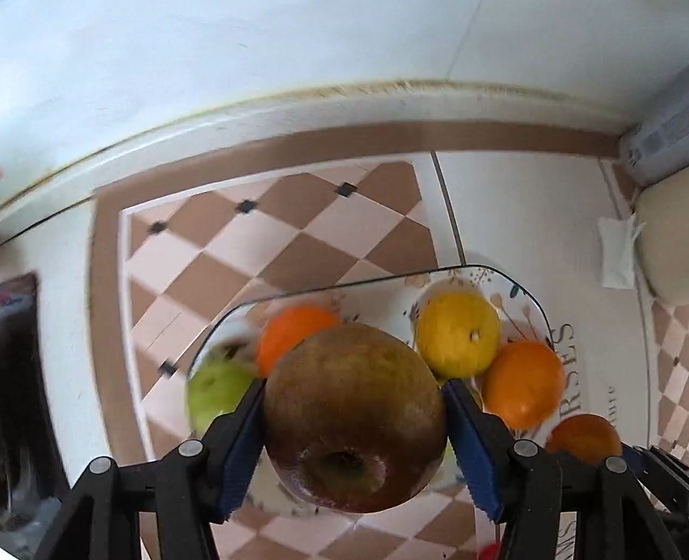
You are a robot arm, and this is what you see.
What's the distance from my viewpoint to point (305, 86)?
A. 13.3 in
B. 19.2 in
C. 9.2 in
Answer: C
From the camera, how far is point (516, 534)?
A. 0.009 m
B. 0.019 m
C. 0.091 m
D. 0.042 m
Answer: D
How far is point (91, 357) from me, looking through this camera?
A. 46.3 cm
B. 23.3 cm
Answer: B
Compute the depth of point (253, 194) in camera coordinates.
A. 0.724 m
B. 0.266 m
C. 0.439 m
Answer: B
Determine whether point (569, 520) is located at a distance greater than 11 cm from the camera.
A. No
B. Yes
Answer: B
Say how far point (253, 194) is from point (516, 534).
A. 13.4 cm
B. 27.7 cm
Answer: B
